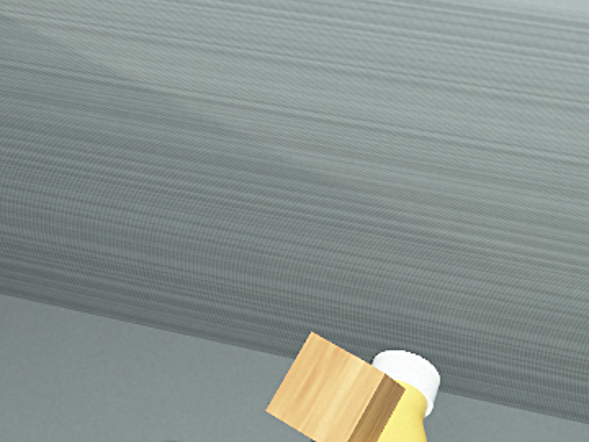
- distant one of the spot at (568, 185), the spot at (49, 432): spot at (49, 432)
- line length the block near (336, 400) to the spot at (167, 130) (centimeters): 12.8
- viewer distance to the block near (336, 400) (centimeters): 36.8
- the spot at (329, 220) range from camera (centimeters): 42.8
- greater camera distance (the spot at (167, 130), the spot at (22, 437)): spot at (22, 437)
